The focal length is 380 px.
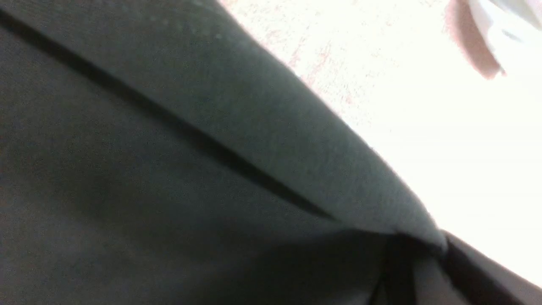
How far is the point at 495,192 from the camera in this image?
0.680 feet

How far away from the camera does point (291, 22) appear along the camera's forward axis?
0.552 ft

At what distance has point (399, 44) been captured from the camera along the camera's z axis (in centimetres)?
18.3

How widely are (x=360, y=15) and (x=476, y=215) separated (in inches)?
4.77

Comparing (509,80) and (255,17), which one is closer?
(255,17)

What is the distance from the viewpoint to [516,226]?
0.702 ft

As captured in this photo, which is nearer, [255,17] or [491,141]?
[255,17]

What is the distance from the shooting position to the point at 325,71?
17.5cm

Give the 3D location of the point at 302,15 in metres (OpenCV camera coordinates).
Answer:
(0.010, -0.063, 0.169)

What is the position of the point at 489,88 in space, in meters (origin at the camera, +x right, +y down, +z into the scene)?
(0.108, -0.036, 0.198)

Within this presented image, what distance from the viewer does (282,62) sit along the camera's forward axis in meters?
0.169

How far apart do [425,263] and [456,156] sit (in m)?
0.125

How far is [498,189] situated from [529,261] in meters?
0.050

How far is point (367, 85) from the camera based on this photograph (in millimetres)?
181

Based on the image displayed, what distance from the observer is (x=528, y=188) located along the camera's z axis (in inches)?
8.37

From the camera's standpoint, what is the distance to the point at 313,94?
0.174m

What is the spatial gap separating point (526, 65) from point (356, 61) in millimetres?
87

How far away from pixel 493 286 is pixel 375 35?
12.9 centimetres

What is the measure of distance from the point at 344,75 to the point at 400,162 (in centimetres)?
5.2

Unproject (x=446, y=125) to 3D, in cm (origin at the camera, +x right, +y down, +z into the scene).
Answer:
(8.5, -1.7, 19.5)
